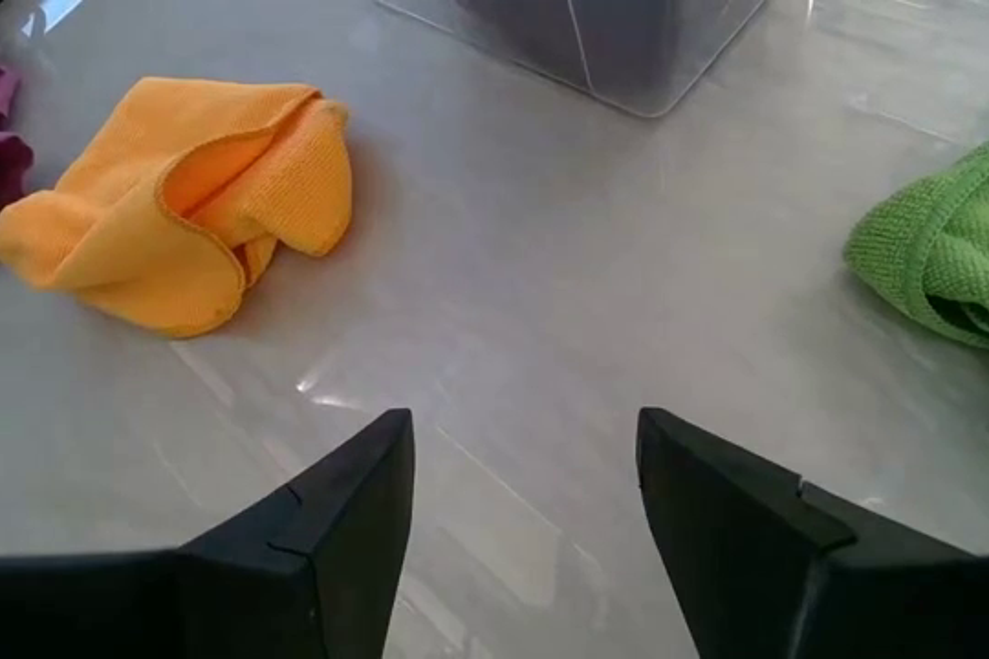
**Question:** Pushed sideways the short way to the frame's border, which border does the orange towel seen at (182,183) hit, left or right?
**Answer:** Left.

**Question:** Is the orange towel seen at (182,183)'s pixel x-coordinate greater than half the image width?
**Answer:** No.

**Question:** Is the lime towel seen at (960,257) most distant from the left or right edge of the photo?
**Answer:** Left.

